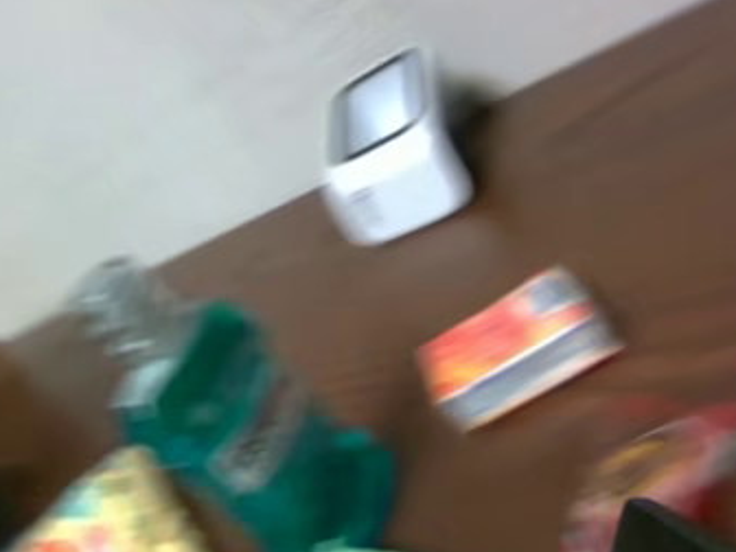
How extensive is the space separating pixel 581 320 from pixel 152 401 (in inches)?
7.29

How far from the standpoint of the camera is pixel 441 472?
1.094ft

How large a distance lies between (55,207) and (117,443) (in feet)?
1.300

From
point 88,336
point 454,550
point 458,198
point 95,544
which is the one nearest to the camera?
point 454,550

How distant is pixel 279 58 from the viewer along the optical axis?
628 mm

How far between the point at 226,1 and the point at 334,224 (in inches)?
8.30

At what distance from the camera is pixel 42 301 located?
0.939m

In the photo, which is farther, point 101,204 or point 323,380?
point 101,204

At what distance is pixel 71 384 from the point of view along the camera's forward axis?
687 mm

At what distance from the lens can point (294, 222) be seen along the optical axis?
65.7cm

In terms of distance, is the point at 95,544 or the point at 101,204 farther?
the point at 101,204

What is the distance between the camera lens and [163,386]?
10.21 inches

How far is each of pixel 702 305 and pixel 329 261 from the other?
0.285m

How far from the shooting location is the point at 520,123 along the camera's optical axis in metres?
0.543

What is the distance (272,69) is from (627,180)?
1.104ft

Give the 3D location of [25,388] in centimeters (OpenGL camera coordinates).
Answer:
(-39.7, -13.0, -76.6)

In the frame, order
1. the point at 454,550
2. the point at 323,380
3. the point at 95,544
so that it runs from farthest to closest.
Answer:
1. the point at 323,380
2. the point at 95,544
3. the point at 454,550

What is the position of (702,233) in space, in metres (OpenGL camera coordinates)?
(0.150, 0.019, -0.359)

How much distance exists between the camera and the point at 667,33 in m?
0.517

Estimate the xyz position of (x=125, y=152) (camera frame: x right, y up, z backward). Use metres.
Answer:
(-0.257, 0.133, -0.733)

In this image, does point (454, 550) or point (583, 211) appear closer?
point (454, 550)

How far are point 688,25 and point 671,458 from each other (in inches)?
13.82

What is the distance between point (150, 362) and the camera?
265 millimetres
